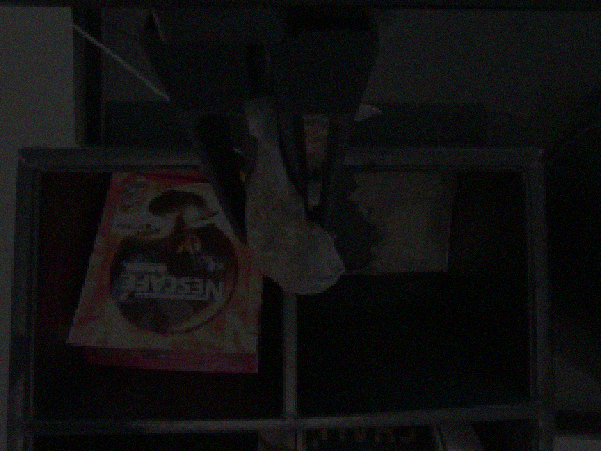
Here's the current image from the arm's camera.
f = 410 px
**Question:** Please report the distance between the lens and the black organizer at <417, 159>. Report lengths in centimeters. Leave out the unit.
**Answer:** 12.9

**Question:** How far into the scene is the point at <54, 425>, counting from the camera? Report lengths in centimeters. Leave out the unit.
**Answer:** 12.5

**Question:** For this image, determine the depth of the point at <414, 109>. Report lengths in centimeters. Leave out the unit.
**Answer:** 18.4

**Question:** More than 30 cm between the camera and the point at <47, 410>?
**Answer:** No

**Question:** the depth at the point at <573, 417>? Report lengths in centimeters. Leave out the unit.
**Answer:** 21.5

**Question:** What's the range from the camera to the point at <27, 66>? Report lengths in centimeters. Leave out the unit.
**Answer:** 18.2

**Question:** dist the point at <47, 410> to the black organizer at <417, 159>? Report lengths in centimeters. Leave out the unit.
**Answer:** 13.9

